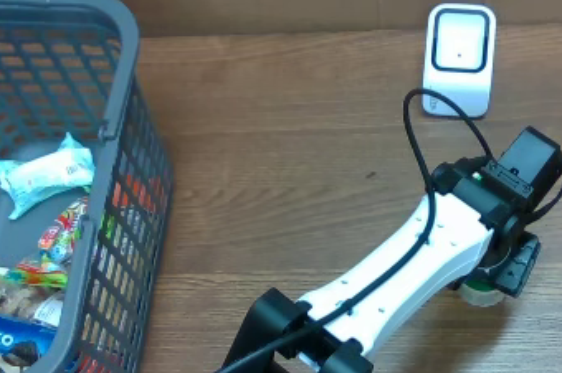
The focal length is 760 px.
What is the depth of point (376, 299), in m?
0.526
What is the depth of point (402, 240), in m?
0.568
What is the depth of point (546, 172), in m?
0.700
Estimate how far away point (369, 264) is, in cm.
54.6
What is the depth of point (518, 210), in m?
0.636
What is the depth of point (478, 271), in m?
0.788
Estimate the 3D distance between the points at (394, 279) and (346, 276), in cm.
3.4
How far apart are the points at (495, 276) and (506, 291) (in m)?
0.027
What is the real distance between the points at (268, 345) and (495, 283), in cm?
35.3
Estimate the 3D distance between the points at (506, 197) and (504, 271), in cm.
18.5
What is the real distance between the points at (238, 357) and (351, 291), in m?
0.089
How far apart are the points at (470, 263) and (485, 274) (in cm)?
18.5
